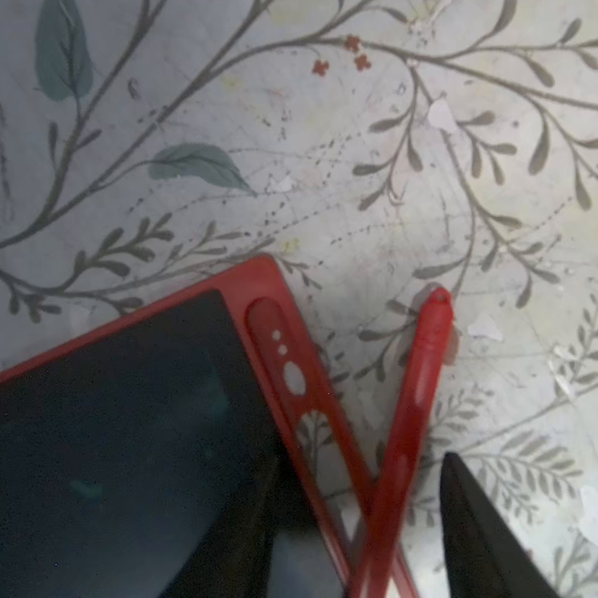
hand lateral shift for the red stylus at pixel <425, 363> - Right: 0.02 m.
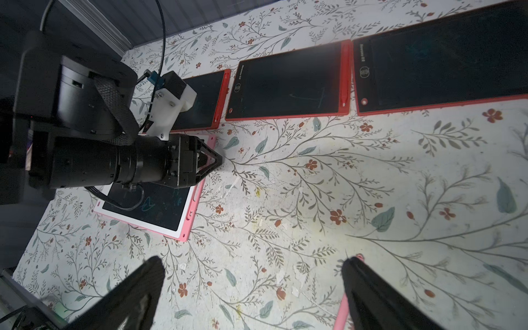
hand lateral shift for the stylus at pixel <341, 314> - Right: 0.09 m.
